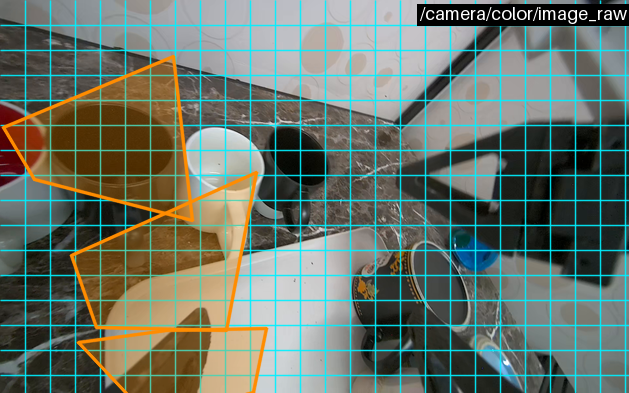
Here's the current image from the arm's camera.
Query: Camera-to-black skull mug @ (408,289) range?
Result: Roughly 25.2 cm
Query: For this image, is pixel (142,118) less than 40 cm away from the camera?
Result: Yes
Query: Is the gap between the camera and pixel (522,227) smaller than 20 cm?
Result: Yes
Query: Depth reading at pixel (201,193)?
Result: Roughly 21.5 cm
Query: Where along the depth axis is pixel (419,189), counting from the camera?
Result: Roughly 16.0 cm
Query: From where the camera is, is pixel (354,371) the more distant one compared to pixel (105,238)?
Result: Yes
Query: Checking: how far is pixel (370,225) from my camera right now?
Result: Roughly 43.5 cm
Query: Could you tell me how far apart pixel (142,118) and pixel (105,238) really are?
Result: Roughly 12.0 cm
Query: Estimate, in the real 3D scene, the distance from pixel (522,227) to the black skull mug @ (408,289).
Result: Roughly 16.1 cm
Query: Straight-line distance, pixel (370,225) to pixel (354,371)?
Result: Roughly 22.8 cm
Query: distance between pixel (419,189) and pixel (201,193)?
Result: Roughly 19.4 cm
